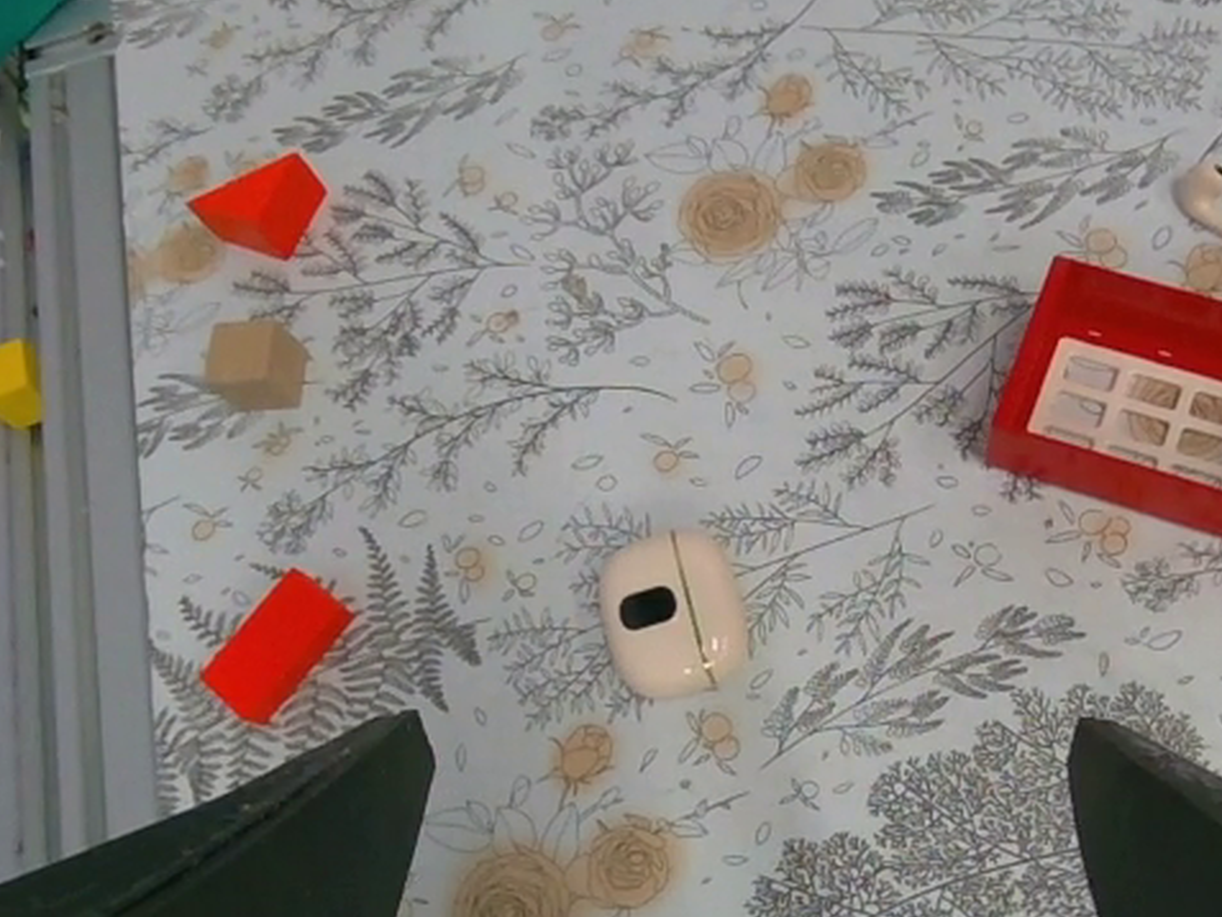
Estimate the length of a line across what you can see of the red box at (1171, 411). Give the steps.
Real size: about 7.2 cm
Edges: (1142, 510), (1206, 299)
Size in pixels = sqrt((1206 - 1142)^2 + (510 - 299)^2) = 220 px
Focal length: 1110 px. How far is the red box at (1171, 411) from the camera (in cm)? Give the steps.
Distance = focal length * real size / size in pixels = 1110 * 7.2 / 220 = 36.3 cm
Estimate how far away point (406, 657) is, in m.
0.385
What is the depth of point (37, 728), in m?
0.435
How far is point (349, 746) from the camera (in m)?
0.129
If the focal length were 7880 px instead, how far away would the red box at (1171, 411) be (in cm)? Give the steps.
Distance = focal length * real size / size in pixels = 7880 * 7.2 / 220 = 257.9 cm
